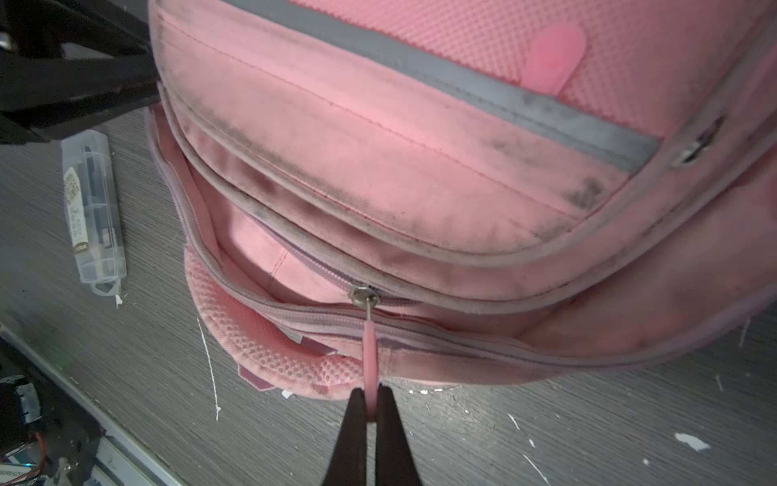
Q1. Quick check: the pink strap at column 557, row 51 wider than 2.8 centimetres? Reply YES or NO.
A1. NO.

Q2. what is distance of the bag to the camera
Tell me briefly.
A2. Roughly 8.3 centimetres from the viewpoint.

Q3. Please tell me the depth of the grey strip at column 619, row 146 as seen from the camera. Tell me briefly.
A3. 7.2 centimetres or so.

